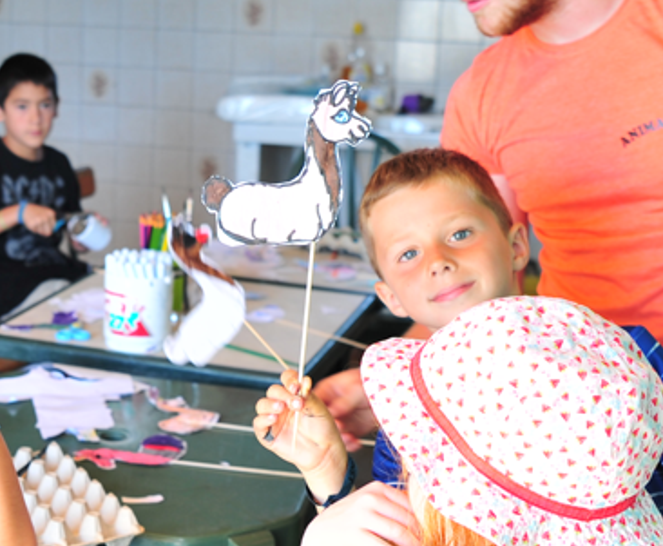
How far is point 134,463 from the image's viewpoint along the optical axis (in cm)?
169

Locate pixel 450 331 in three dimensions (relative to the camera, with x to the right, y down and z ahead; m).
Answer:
(0.10, 0.05, 1.00)

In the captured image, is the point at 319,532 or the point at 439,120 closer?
the point at 319,532

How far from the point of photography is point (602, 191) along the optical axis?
1.55 m

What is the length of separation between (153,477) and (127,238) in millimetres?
3686

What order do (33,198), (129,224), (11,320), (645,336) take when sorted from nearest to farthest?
(645,336), (11,320), (33,198), (129,224)

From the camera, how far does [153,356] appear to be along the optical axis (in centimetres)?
211

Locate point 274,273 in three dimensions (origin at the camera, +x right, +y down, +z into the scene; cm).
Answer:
(-14, 0, 280)

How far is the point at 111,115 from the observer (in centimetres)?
534

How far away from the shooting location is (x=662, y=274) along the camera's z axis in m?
1.53

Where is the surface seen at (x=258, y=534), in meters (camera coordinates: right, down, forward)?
(-0.10, 0.34, 1.49)

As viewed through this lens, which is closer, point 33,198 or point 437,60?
point 33,198

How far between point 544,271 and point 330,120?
0.69m

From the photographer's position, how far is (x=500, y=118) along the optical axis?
1.63 m

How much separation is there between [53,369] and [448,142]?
0.84 metres

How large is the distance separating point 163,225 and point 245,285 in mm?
394

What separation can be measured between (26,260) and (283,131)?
1491 millimetres

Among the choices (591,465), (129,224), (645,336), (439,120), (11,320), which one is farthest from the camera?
(129,224)

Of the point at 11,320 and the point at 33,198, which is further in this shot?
the point at 33,198

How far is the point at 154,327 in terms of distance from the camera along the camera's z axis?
2.11 meters

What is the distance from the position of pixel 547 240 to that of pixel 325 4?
351 centimetres

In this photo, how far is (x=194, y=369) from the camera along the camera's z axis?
6.73 ft

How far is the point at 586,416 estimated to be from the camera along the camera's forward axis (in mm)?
904
